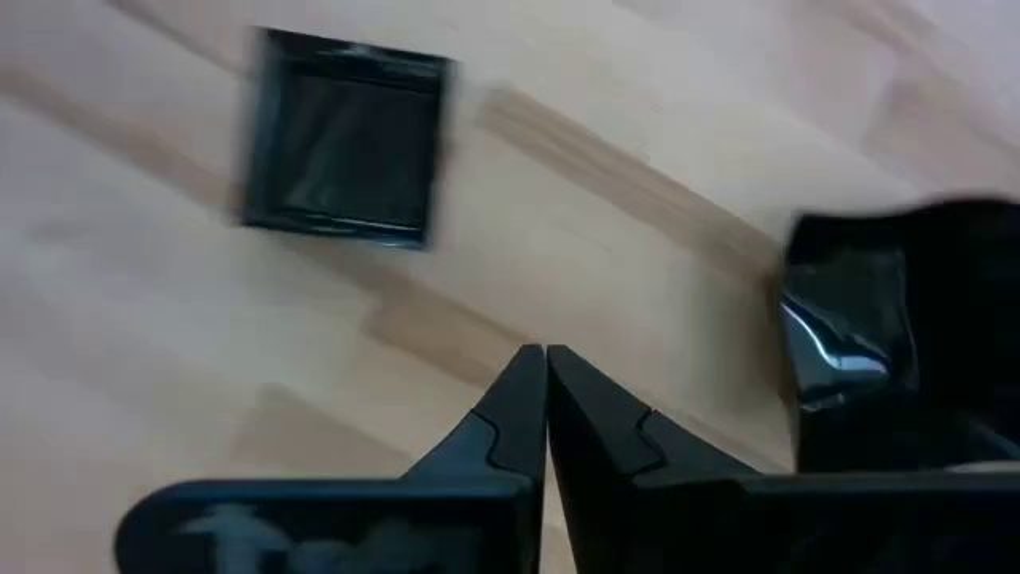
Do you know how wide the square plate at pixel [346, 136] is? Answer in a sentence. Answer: Width-wise, the square plate at pixel [346, 136] comes in at 0.060m.
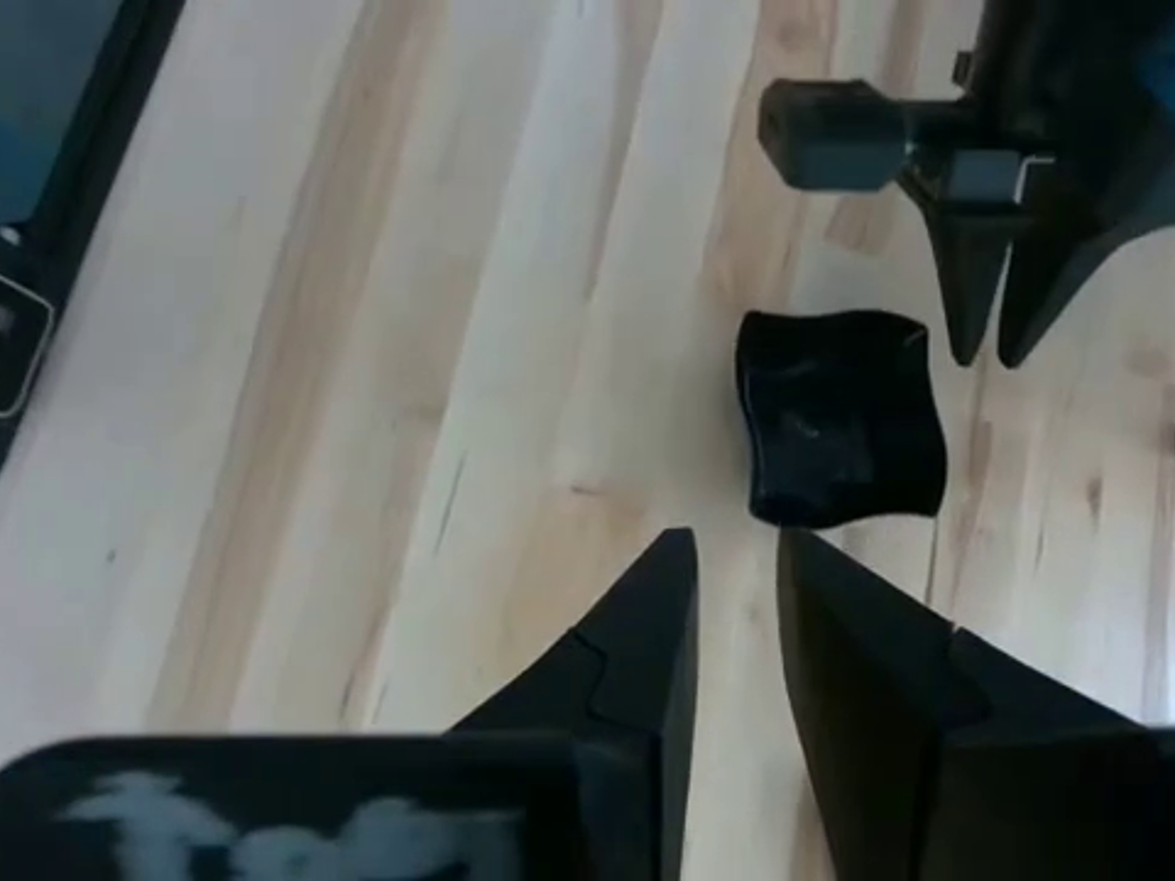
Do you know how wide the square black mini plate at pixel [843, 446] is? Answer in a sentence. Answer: Width-wise, the square black mini plate at pixel [843, 446] comes in at 0.084m.
